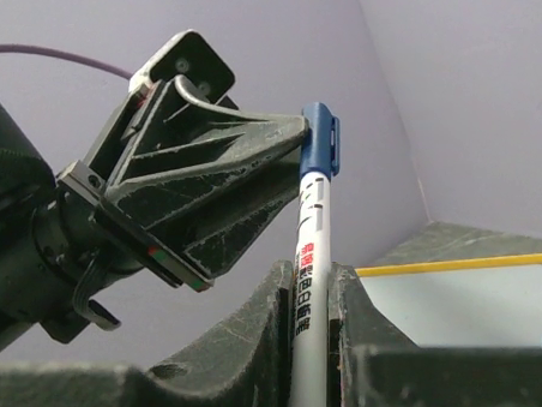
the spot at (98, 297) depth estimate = 77.5 centimeters.
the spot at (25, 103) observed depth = 72.9 centimeters.
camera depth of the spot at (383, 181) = 97.3 centimeters.
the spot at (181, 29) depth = 79.9 centimeters.
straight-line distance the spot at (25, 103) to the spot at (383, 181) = 59.2 centimeters.
